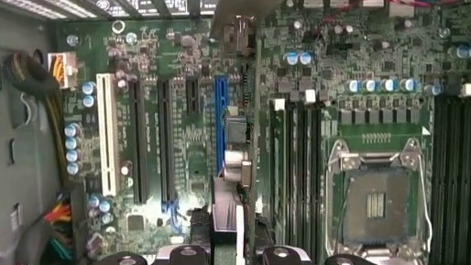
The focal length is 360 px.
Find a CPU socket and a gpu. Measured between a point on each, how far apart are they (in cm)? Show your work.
CPU socket: at (375, 200), depth ≈ 27.4 cm
Gpu: at (230, 241), depth ≈ 12.4 cm
Offset across the image ≈ 12.1 cm
Depth offset = 27.4 − 12.4 = 15.0 cm
Distance = √(offset across the image² + depth offset²) = √(12.1² + 15.0²) = 19.3 cm
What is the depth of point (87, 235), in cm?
26.7
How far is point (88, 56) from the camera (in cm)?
25.9
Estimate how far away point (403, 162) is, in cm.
26.7
